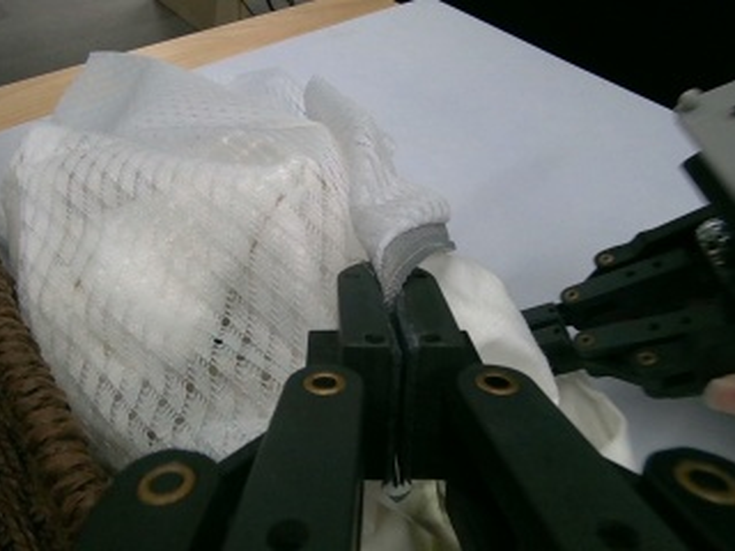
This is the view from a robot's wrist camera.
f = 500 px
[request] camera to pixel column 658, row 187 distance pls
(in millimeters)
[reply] Approximately 356 mm.
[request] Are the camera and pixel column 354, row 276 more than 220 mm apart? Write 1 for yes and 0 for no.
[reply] 0
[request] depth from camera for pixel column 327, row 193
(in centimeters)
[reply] Pixel column 327, row 193 sits about 14.3 cm away.
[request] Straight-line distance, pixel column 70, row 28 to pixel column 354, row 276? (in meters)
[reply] Approximately 1.848 m.
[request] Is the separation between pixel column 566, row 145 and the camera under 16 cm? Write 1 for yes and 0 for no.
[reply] 0
